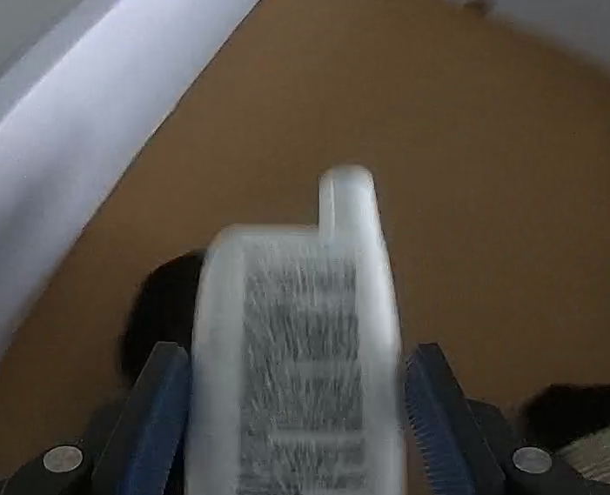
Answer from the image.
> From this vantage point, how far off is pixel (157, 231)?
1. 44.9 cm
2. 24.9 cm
2.
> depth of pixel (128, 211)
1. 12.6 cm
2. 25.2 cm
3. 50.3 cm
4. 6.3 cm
2.
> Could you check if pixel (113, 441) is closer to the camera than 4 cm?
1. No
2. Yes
1.
